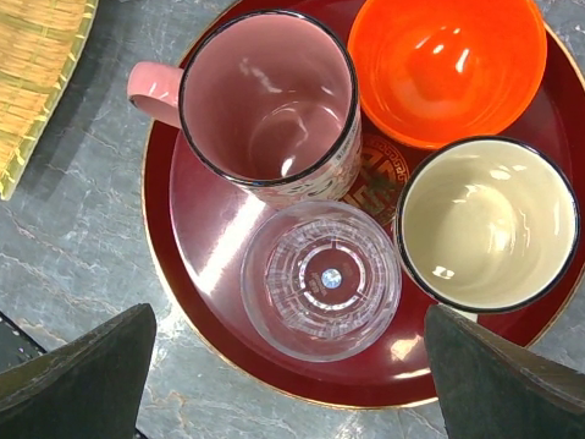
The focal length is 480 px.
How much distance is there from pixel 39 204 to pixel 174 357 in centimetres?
16.4

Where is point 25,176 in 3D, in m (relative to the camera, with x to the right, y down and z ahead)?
(-0.215, -0.034, 0.386)

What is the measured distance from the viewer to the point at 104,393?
109mm

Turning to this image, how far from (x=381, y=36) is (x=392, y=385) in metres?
0.223

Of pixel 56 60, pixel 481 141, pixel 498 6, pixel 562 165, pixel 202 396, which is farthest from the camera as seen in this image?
pixel 56 60

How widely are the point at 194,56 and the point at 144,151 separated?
4.71 inches

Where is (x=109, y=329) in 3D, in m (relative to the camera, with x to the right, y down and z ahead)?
(-0.047, 0.028, 0.121)

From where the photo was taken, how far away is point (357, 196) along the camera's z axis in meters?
0.335

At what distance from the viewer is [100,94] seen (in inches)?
15.02

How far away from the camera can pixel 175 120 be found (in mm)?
272

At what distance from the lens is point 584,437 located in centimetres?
6.6

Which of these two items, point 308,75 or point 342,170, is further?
point 308,75

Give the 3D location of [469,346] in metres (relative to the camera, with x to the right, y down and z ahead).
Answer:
(0.042, 0.030, 0.111)

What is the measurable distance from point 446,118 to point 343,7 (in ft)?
0.389

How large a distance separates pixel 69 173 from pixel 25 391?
0.331m

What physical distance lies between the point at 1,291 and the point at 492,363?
39.6 cm

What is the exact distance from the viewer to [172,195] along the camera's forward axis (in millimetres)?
354

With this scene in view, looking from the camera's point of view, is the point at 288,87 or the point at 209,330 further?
the point at 209,330

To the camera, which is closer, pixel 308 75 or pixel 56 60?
pixel 308 75

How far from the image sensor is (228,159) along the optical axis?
28.1 cm

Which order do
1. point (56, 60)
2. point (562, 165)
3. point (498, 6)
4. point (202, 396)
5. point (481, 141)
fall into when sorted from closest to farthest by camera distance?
1. point (481, 141)
2. point (498, 6)
3. point (562, 165)
4. point (202, 396)
5. point (56, 60)

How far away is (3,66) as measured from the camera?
1.275 feet

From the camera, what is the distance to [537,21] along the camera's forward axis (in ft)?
0.884
